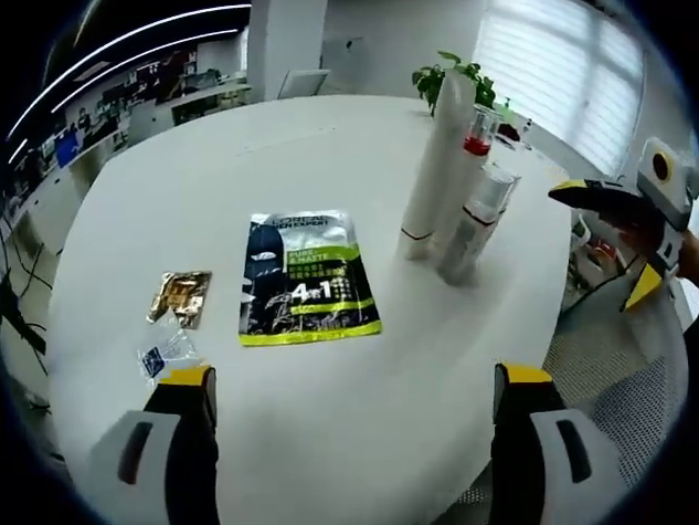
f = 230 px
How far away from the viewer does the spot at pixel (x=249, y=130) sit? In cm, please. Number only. 50.1
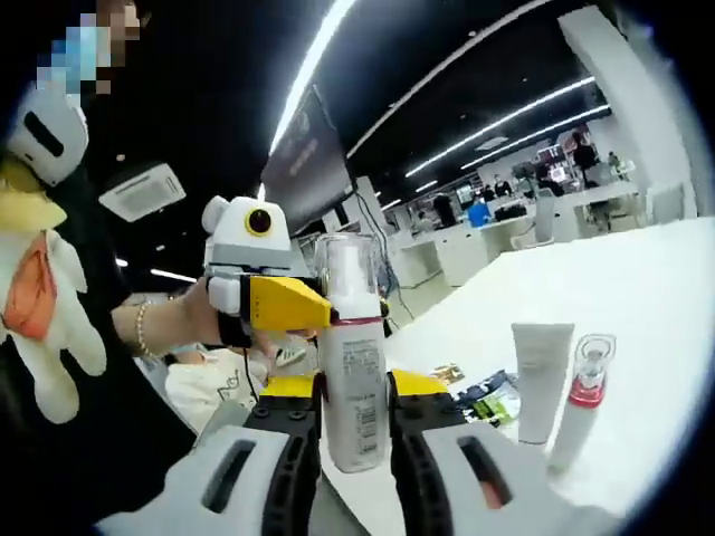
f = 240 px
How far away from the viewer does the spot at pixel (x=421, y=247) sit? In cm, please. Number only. 386.2
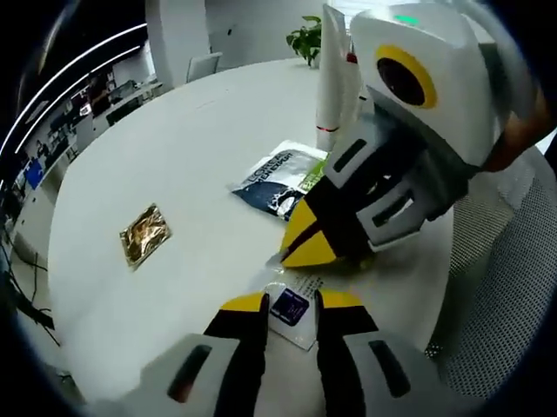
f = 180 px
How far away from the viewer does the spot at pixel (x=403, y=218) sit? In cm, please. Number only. 8.0
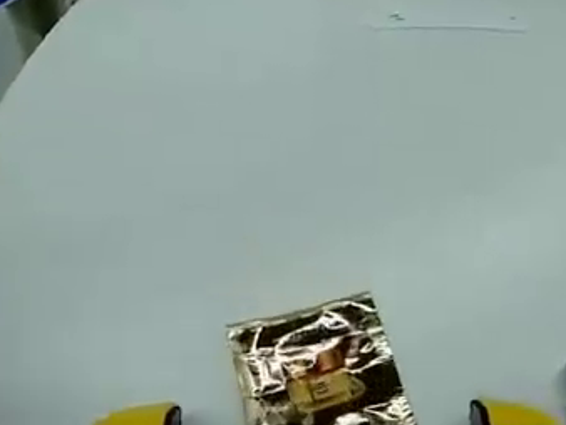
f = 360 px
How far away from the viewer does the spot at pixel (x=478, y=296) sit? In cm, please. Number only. 14.3
